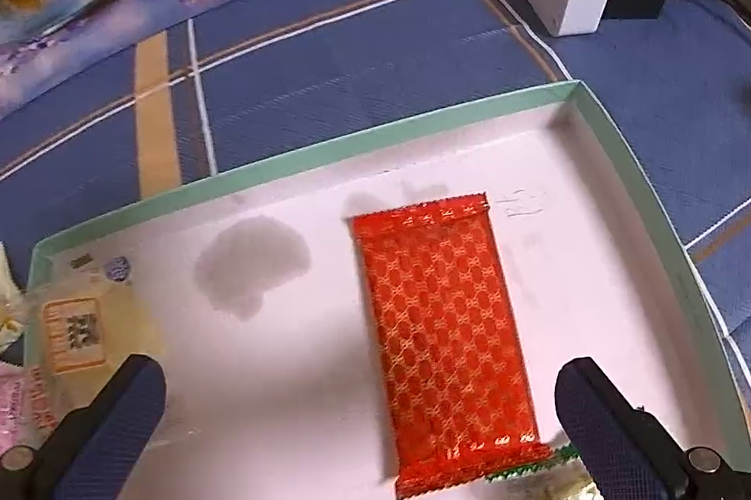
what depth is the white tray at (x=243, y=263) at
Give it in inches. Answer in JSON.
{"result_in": 8.4}
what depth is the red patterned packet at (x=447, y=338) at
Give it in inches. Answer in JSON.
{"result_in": 6.8}
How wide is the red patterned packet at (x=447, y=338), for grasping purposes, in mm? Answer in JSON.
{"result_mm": 54}
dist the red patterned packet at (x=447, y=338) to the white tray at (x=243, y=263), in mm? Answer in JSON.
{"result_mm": 99}
